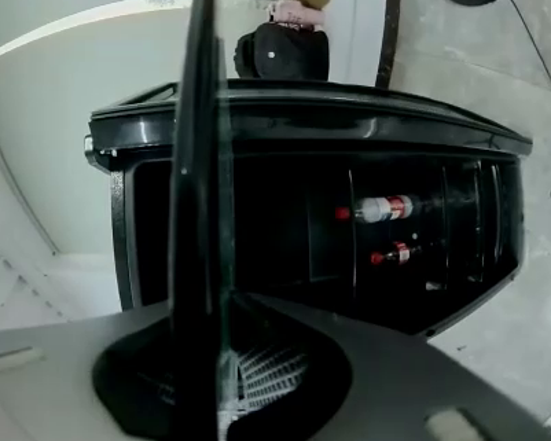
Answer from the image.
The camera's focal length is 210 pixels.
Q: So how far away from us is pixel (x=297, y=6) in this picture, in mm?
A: Estimated at 641 millimeters.
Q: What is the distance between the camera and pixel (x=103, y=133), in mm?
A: Depth: 160 millimeters.
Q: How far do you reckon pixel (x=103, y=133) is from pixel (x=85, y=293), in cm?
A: approx 233.8 centimeters
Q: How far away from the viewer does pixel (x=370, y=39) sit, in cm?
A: Close to 75.0 centimeters.
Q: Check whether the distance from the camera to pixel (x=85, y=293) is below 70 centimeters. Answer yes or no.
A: No.
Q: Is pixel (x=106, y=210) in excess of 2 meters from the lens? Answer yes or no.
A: No.
